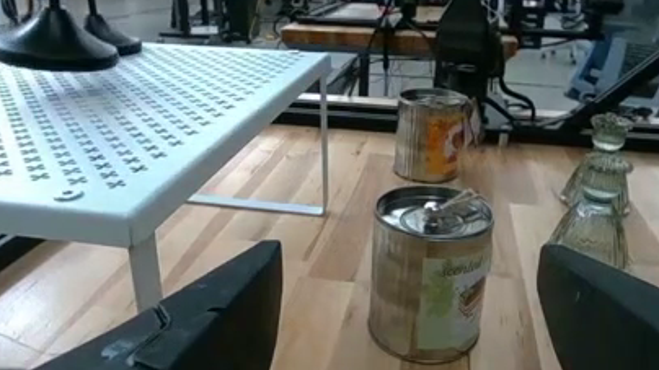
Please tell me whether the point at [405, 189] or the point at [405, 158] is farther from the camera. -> The point at [405, 158]
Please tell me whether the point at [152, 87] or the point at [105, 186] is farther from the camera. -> The point at [152, 87]
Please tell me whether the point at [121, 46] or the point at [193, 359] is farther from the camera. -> The point at [121, 46]
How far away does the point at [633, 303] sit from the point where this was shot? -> 7.5 centimeters
